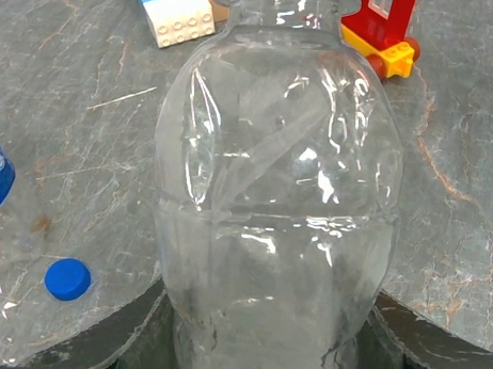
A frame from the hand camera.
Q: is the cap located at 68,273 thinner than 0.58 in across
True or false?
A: False.
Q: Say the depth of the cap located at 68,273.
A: It's roughly 33.6 cm from the lens.
